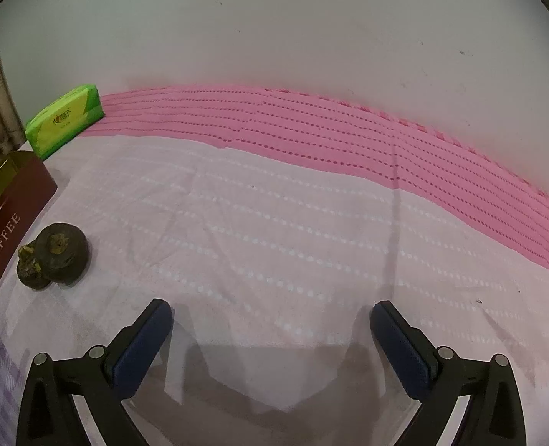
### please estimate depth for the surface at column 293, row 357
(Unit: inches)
3.8 inches.

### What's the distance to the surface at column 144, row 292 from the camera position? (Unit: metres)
0.114 metres.

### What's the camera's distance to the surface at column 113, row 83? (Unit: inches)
13.1 inches.

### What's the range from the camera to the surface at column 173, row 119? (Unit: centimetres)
23.8 centimetres.

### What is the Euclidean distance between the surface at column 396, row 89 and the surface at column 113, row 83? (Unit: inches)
19.6 inches.

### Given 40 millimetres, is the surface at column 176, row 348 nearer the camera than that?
No.

